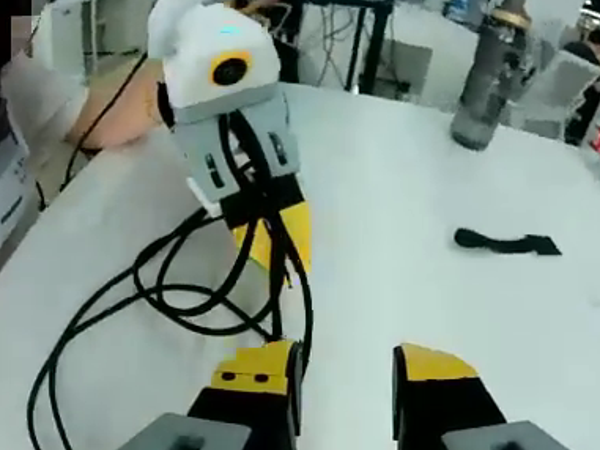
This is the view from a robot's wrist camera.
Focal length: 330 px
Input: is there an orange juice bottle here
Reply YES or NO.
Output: NO.
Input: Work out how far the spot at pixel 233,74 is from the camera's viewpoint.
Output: About 18.8 centimeters.
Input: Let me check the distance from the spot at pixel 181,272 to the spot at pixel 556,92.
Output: About 161.9 centimeters.
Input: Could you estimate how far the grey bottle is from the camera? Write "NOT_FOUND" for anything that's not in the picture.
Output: About 40.1 centimeters.
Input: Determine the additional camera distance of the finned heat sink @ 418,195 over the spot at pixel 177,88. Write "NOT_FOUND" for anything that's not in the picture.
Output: NOT_FOUND
